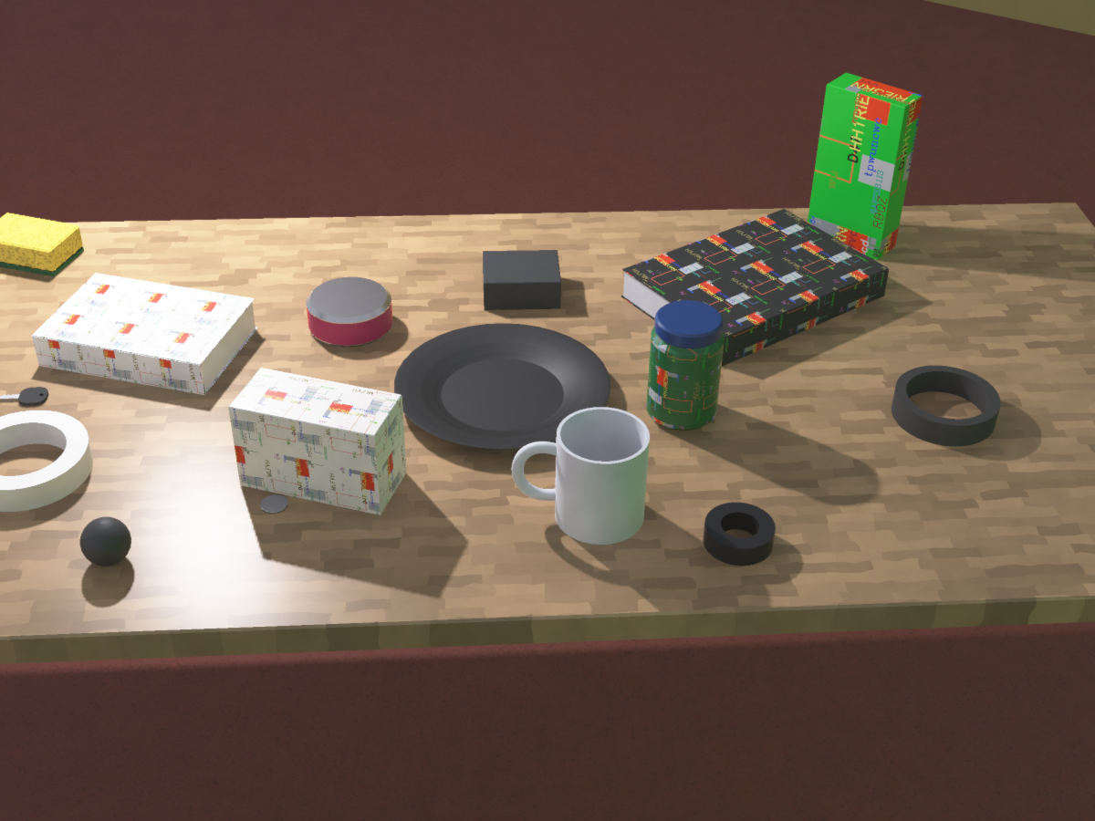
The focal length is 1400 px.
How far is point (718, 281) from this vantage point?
144.1cm

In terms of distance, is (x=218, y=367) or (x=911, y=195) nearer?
(x=218, y=367)

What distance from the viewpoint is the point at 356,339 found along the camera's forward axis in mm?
1387

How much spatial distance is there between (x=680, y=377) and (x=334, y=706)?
845mm

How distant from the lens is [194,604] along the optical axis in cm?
110.3

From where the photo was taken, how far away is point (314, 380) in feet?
3.939

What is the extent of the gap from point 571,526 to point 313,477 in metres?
0.223

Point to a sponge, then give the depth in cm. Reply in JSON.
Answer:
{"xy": [37, 244], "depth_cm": 148.4}

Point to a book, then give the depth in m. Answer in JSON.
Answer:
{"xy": [760, 280], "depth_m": 1.444}

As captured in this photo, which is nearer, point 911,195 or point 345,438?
point 345,438

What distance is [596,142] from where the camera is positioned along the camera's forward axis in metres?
3.238

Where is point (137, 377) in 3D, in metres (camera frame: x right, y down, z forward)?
(-0.391, -0.032, 1.336)

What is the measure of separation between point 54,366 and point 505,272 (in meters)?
0.456

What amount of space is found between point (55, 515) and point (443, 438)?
1.104ft

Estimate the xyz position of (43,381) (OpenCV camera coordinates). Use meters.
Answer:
(-0.482, -0.027, 1.341)

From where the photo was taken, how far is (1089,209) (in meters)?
3.011

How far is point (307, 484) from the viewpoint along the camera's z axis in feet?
3.921

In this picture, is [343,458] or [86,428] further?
[86,428]

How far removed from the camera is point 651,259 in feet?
4.840
